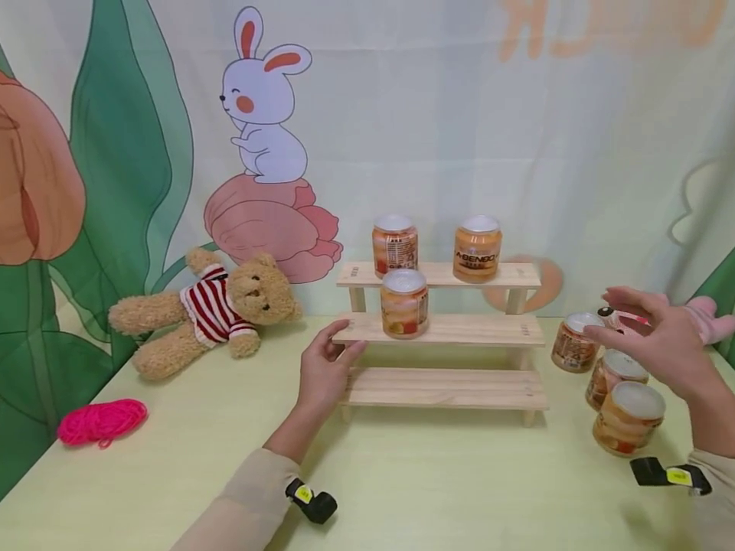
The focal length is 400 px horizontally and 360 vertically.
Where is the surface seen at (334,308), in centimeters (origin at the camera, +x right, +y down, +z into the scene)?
(-6.3, 7.3, 78.4)

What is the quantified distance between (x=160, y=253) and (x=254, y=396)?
33.7cm

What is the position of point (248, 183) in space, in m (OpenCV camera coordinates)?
(-0.187, -0.163, 0.654)

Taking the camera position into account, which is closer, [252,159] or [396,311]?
[396,311]

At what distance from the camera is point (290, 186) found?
2.110 feet

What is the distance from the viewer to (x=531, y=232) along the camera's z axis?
2.059 ft

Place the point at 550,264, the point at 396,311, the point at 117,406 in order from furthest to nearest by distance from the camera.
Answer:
the point at 550,264
the point at 117,406
the point at 396,311

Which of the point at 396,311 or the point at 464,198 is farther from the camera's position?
the point at 464,198

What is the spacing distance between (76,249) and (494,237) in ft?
2.029

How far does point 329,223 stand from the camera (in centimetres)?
66.6

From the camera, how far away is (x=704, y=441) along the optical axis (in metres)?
0.337

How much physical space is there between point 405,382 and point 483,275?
201 mm

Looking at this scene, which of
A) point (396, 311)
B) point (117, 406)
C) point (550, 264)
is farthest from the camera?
point (550, 264)

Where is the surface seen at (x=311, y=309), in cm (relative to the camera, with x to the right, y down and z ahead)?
(-11.0, 7.4, 80.1)

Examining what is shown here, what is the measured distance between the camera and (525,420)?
20.74 inches

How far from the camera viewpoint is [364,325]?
585 millimetres

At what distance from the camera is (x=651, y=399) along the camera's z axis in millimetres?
443

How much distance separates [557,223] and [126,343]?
76.8 cm

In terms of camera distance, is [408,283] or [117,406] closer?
[408,283]

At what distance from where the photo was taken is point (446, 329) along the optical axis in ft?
1.881

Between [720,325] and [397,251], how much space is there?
1.833 ft

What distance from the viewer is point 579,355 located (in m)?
0.584

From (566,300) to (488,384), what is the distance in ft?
0.931
